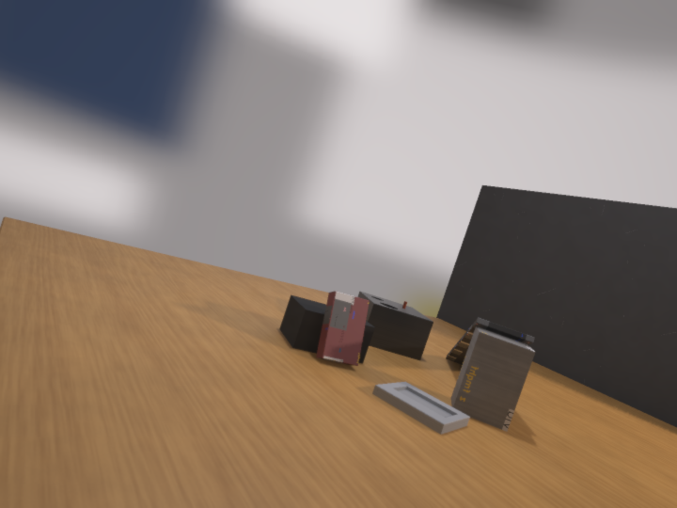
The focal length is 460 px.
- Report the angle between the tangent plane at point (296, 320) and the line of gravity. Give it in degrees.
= 1
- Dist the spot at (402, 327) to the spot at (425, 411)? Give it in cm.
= 23
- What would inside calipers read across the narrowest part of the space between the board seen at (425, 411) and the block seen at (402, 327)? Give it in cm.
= 15
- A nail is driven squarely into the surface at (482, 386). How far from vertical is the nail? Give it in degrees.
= 90
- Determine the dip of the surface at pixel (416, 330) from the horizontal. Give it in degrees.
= 90
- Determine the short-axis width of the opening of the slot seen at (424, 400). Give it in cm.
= 3
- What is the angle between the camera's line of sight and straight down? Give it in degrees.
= 88
